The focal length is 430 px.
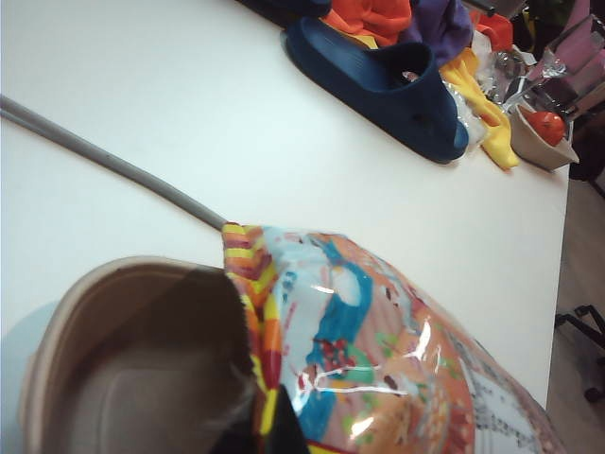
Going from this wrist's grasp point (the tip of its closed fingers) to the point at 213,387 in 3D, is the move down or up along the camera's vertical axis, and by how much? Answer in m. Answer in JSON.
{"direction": "down", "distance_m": 0.042}

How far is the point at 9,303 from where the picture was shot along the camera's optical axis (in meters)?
0.187

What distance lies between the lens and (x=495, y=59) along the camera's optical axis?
92.6cm

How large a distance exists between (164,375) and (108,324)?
0.130 ft

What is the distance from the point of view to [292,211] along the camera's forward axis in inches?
13.07

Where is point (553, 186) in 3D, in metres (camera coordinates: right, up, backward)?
(0.462, 0.079, -0.821)

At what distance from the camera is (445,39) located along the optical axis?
27.50 inches

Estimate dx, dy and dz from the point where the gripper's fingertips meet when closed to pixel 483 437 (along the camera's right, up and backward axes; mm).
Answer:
(70, -36, -57)

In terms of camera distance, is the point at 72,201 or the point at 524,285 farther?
the point at 524,285

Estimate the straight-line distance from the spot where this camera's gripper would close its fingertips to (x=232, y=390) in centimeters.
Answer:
13.8

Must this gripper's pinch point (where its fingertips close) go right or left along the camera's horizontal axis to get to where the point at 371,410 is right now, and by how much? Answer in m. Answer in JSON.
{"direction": "right", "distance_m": 0.028}

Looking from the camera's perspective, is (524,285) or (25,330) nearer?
(25,330)

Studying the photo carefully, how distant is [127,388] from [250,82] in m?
0.292

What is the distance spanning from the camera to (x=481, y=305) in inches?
16.58

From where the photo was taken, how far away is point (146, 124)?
0.292m

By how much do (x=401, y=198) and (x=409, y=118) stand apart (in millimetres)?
114

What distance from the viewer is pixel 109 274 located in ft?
0.557

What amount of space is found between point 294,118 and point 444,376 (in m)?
0.303

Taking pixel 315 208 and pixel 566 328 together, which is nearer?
pixel 315 208

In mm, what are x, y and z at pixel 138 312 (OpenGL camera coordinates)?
(-77, -38, -194)

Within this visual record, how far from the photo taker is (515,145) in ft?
2.566

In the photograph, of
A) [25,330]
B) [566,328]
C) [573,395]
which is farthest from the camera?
[566,328]

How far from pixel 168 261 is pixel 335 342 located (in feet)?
0.286

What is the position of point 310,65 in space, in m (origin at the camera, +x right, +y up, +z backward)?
(0.000, 0.177, -0.468)

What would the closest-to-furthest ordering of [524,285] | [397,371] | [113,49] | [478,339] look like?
[397,371]
[113,49]
[478,339]
[524,285]

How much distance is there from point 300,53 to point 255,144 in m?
0.169

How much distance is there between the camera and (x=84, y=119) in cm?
26.4
